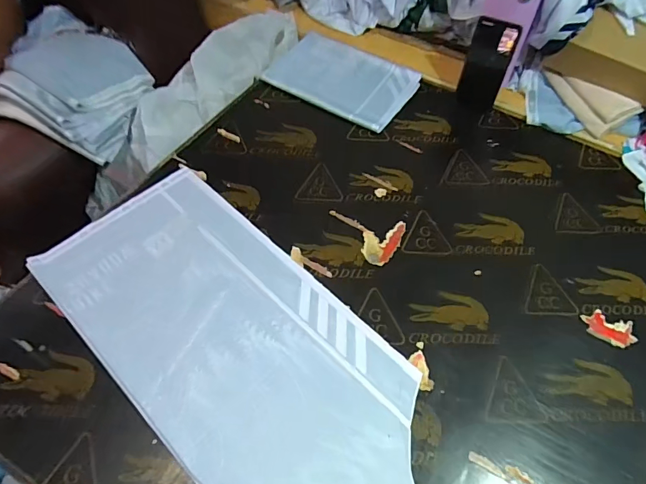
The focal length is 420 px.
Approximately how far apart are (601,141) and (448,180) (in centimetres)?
31.4

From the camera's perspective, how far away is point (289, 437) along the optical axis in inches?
19.63

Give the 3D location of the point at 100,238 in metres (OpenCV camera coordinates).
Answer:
(-0.326, -0.005, 0.643)

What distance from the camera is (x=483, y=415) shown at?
50.0 centimetres

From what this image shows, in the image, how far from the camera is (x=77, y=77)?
2.766 feet

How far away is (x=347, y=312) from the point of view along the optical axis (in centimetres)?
57.9

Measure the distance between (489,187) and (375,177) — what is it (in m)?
0.20

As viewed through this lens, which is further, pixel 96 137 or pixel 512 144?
pixel 96 137

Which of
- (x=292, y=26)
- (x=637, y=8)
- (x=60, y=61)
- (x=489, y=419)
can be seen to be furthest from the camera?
(x=292, y=26)

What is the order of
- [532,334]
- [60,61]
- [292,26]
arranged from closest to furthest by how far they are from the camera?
[532,334] < [60,61] < [292,26]

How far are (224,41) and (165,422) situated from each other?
2.384 ft

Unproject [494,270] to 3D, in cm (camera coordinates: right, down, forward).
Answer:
(25.8, 4.3, 60.9)

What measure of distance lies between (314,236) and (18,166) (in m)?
0.66

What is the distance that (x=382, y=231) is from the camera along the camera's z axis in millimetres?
653

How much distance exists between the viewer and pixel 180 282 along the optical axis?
616 millimetres

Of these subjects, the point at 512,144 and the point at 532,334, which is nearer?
the point at 532,334

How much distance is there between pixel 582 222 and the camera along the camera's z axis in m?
0.66

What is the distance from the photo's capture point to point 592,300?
58.6 cm

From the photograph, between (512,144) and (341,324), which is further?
(512,144)

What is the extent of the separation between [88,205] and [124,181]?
14.5cm

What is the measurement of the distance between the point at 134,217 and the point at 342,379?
1.319 ft

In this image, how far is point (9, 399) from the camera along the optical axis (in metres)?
0.52

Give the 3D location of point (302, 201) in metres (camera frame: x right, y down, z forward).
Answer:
(-0.032, -0.066, 0.687)
